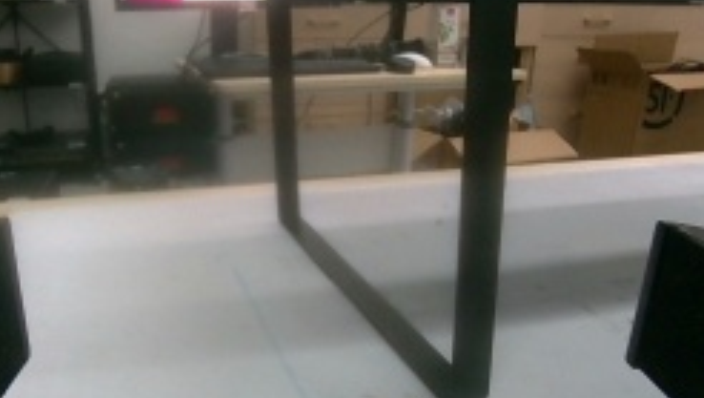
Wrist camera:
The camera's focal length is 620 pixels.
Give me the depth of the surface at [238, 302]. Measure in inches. 12 in
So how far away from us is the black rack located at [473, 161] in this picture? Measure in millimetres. 193 mm
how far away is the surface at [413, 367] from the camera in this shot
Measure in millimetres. 247 mm
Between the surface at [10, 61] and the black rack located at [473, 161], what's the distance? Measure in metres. 2.96 m
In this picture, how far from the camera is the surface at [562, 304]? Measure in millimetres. 309 mm
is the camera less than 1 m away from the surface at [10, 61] no
